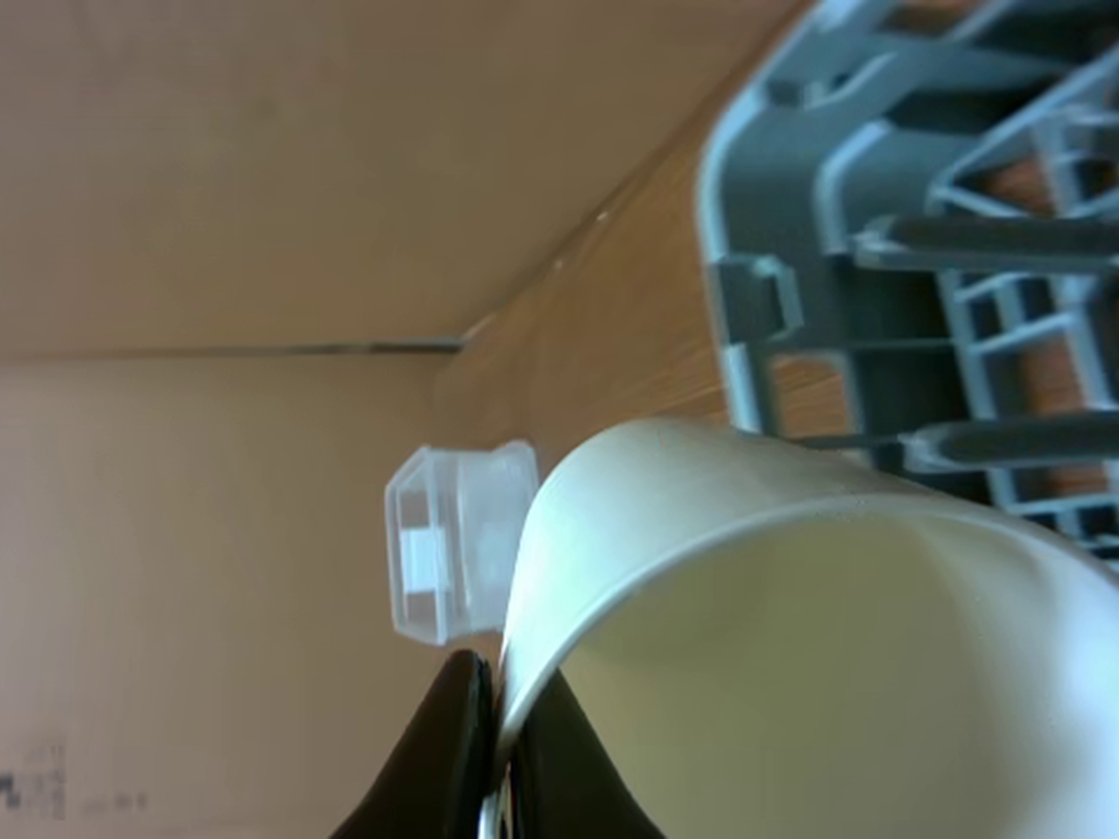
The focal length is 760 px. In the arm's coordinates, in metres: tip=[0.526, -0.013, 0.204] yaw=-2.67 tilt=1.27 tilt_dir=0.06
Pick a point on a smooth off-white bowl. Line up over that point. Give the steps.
Smooth off-white bowl: at (861, 663)
Going straight down, the gripper lands at: (944, 635)
Gap right in the image ≈ -0.014 m
Gap up in the image ≈ -0.008 m
Image right, in the arm's axes = (cos(yaw), sin(yaw)) = (cos(-2.67), sin(-2.67)) = (-0.891, -0.454)
Image up, in the arm's axes = (-sin(yaw), cos(yaw)) = (0.454, -0.891)
Move = gap right × image right + gap up × image up = -0.014 × (-0.891, -0.454) + (-0.008) × (0.454, -0.891) = (0.009, 0.013) m
Target = tip + move = (0.526, -0.013) + (0.009, 0.013) = (0.535, 0.000) m
Distance to move = √(0.009² + 0.013²) = 0.016 m
Lined up before the move (within 0.02 m)? 0.016 < 0.02, so yes
